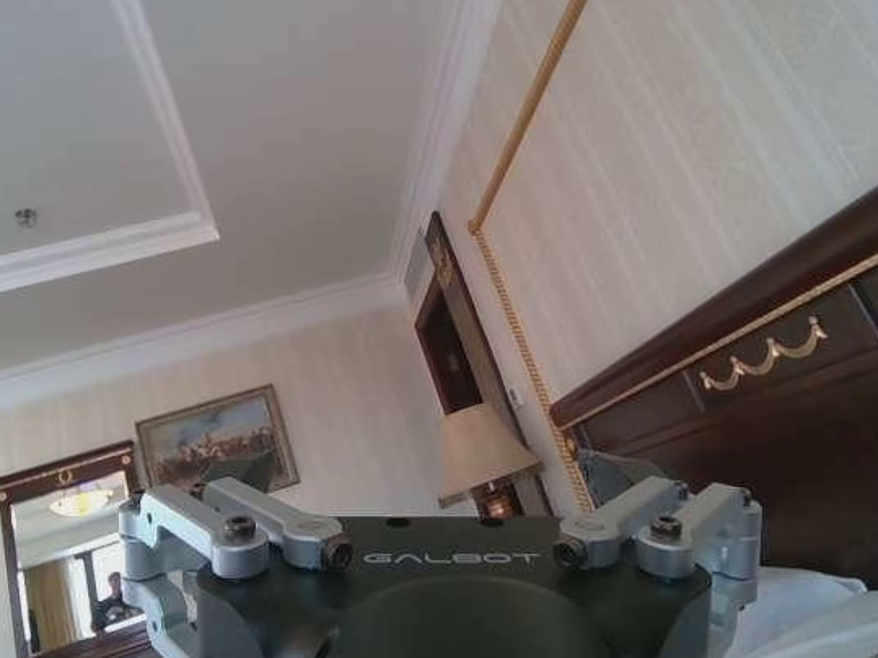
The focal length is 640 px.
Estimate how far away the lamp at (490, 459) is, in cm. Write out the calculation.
True span: about 36.1 cm
Edges: (444, 458), (539, 461)
Span in the image = sqrt((539 - 444)^2 + (461 - 458)^2) = 95 px
Depth = focal length * true span / span in the image = 640 * 36.1 / 95 = 243.2 cm
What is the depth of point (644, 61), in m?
1.358
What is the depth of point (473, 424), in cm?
250.7
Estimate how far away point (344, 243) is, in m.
3.604
